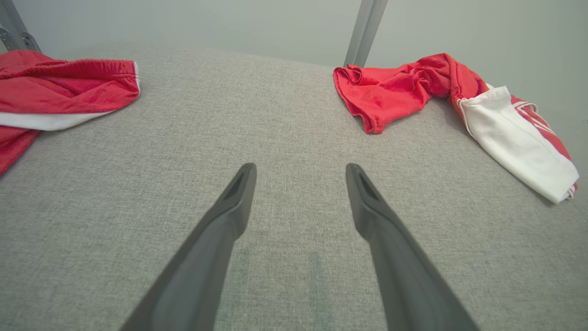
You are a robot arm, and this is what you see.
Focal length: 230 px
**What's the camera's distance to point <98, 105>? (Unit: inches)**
8

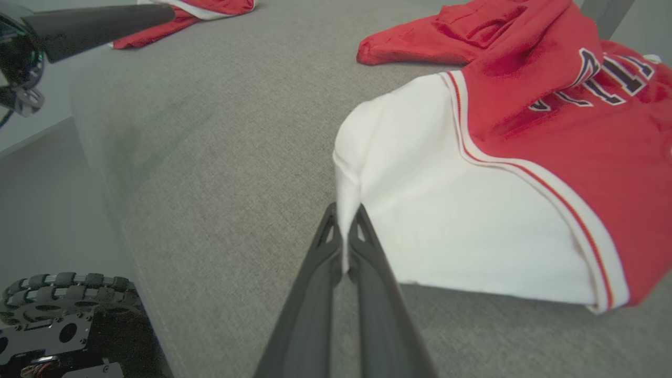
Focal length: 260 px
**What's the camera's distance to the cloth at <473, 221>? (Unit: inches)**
6

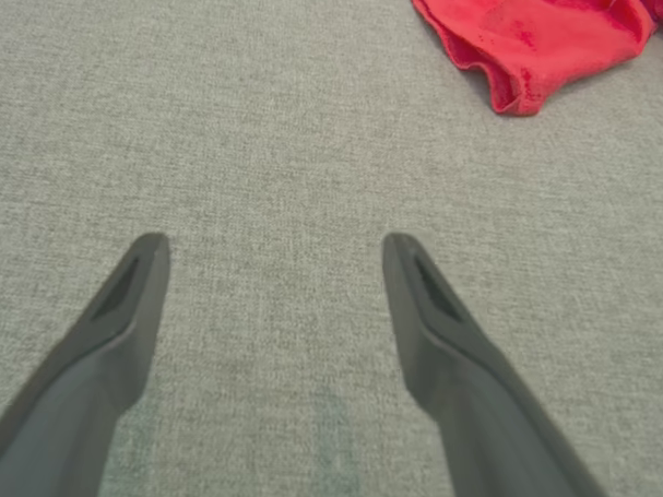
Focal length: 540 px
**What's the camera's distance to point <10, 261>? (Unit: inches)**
5

